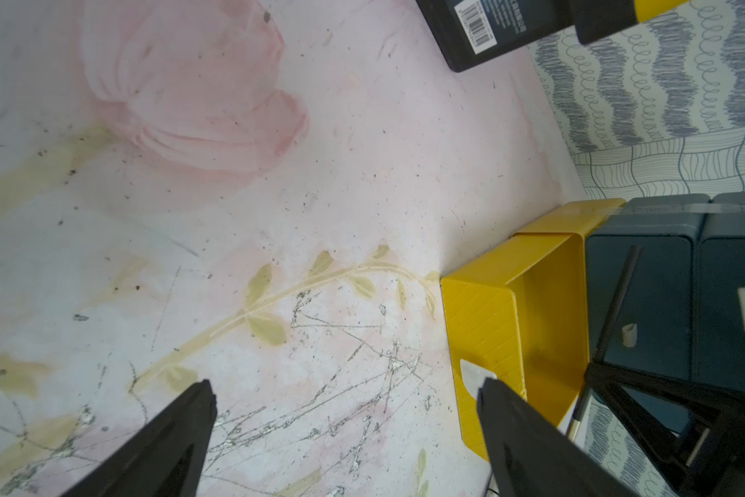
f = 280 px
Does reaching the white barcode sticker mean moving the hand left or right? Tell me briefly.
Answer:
My answer: right.
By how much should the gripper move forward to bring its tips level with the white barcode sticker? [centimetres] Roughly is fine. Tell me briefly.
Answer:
Roughly 22 cm ahead of the tips.
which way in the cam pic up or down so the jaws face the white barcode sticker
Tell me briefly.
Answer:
Up.
